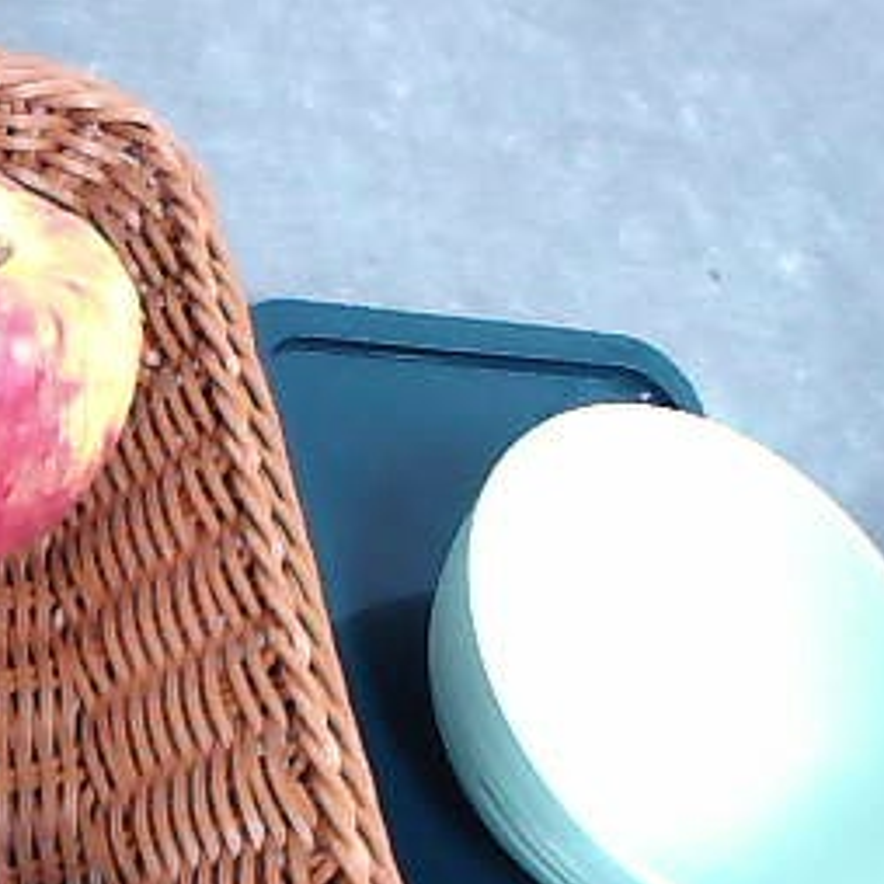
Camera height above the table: 30.4 centimeters
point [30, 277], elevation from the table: 8.0 centimeters
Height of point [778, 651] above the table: 3.1 centimeters
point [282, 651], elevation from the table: 6.0 centimeters
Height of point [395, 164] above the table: 0.0 centimeters
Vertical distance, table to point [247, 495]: 6.1 centimeters
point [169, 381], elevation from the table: 4.9 centimeters
